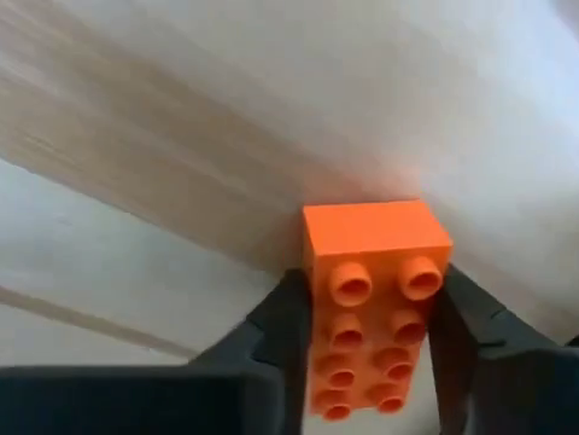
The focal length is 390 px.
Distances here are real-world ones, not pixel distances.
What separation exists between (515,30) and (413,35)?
0.075ft

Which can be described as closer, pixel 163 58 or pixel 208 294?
pixel 163 58

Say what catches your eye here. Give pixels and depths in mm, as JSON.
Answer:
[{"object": "orange block", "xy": [376, 242], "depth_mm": 86}]

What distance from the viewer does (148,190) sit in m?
0.10

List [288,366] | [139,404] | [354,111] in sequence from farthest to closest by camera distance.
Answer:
1. [354,111]
2. [288,366]
3. [139,404]

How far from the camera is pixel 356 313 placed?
9.2 centimetres

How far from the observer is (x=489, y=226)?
0.11 meters

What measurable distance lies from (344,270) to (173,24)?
60 mm

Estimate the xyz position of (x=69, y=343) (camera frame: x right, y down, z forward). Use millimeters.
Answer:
(-71, 41, 129)

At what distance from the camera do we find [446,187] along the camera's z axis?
0.337 feet

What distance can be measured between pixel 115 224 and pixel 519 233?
0.378 ft

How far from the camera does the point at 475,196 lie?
0.10 meters

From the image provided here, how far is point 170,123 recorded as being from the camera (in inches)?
3.48

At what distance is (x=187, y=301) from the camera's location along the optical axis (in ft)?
0.40

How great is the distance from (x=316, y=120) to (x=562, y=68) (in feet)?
0.19

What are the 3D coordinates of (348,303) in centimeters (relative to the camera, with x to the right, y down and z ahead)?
(1.3, 1.9, 8.5)

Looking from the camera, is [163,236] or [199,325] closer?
[163,236]

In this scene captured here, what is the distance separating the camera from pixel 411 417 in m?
0.17
